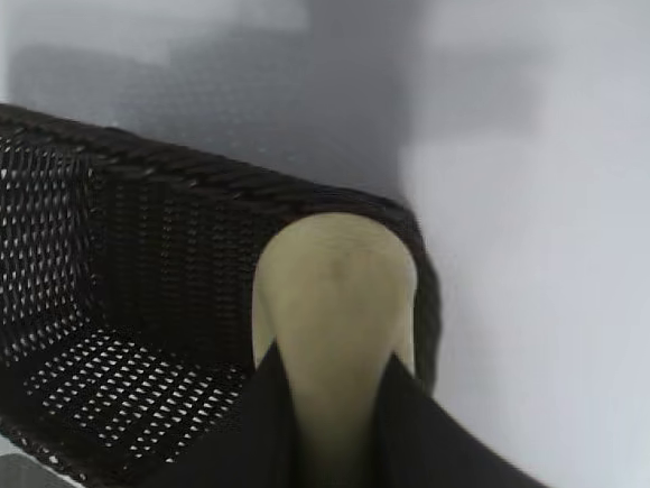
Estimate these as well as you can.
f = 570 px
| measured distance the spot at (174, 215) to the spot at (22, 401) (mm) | 138 |
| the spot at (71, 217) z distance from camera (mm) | 373 |
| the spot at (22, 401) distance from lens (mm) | 340 |
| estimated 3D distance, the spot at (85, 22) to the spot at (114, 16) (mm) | 25 |
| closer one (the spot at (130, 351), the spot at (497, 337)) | spot at (497, 337) |
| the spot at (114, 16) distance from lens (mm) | 360 |
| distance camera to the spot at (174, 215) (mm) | 350 |
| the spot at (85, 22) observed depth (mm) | 370 |
